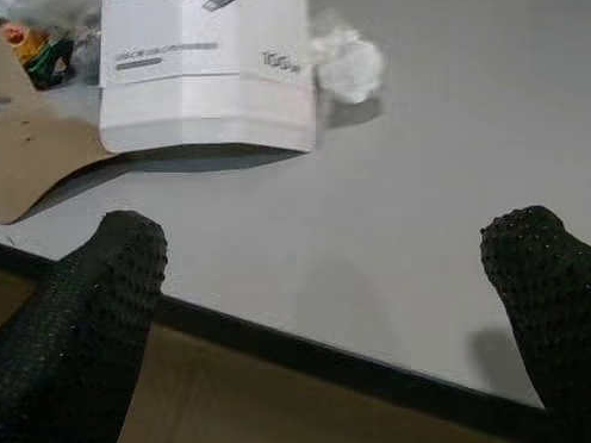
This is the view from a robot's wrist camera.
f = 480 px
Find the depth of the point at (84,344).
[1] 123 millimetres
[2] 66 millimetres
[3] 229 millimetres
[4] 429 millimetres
2
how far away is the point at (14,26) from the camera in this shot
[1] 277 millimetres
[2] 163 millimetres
1
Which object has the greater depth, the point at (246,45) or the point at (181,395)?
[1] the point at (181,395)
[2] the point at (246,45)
1
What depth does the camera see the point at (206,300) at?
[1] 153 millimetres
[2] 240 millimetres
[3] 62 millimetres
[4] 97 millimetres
1
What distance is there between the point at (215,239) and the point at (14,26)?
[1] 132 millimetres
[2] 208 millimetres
2
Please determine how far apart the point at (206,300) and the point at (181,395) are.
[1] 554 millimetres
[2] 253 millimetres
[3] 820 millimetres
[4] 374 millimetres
3
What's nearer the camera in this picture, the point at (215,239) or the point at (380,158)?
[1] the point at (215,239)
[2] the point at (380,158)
1
